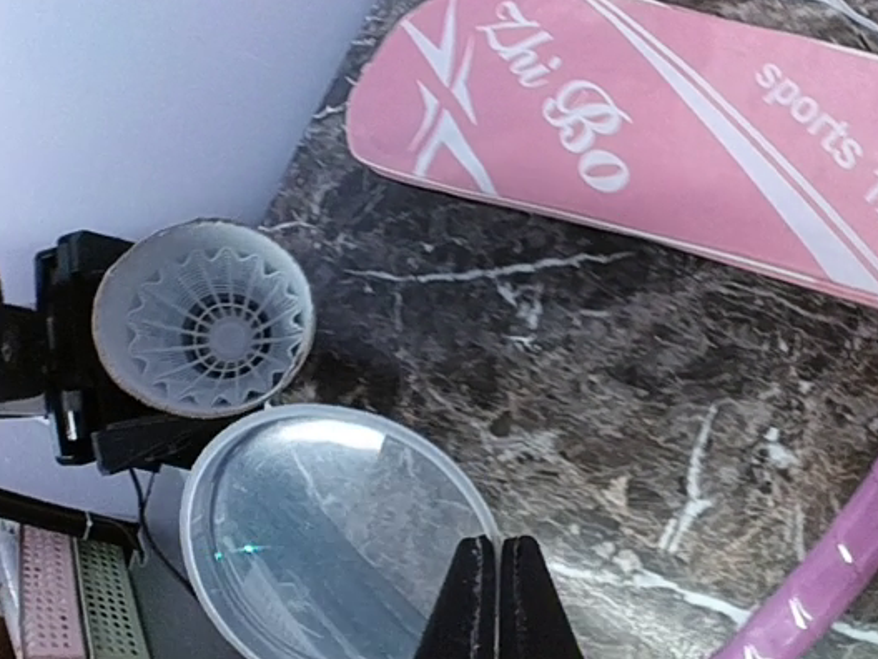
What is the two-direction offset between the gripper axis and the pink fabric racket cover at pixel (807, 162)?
Go 14.7 cm right and 3.1 cm up.

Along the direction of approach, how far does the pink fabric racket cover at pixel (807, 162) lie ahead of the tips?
Roughly 17.7 cm ahead of the tips.

